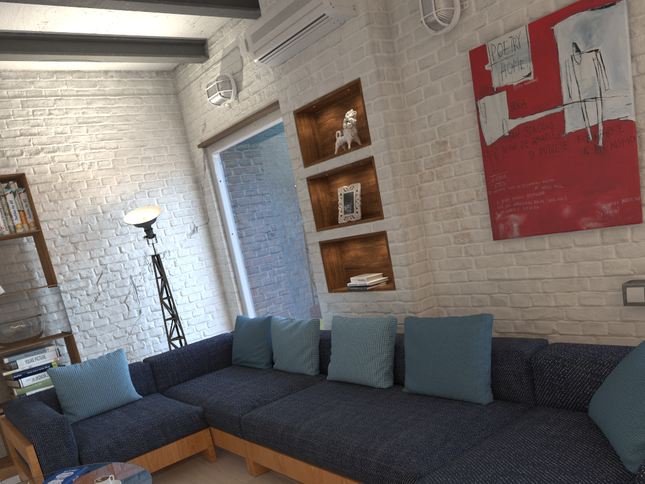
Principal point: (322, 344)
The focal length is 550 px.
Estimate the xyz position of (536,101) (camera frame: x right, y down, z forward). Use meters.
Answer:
(1.00, -1.13, 2.56)

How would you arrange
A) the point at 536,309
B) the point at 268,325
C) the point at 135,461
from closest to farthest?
the point at 536,309 → the point at 135,461 → the point at 268,325

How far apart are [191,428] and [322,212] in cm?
173

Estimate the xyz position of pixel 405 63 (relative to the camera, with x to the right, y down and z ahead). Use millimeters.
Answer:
(468, -1587, 3102)

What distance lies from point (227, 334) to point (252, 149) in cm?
159

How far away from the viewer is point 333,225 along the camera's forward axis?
371 centimetres

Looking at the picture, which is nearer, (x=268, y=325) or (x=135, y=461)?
(x=135, y=461)

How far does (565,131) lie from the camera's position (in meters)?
2.49

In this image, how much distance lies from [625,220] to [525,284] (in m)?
0.61

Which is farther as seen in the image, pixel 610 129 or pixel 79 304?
pixel 79 304

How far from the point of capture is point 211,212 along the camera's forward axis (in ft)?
17.5

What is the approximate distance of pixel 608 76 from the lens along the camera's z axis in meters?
2.29

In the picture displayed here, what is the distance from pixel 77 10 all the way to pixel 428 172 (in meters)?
2.57

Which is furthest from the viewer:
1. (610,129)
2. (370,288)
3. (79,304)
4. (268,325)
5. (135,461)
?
(79,304)

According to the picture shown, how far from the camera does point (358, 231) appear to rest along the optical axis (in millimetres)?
3540

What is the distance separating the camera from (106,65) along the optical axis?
15.5 feet

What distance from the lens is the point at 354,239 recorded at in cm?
384

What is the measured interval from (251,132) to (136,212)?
121 centimetres

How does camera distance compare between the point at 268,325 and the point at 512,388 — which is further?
the point at 268,325

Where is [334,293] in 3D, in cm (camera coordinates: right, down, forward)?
(9, -36, 391)

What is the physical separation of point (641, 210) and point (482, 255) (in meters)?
0.86

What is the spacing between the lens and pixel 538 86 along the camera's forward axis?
8.29 ft

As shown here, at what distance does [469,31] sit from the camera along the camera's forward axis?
9.02 ft
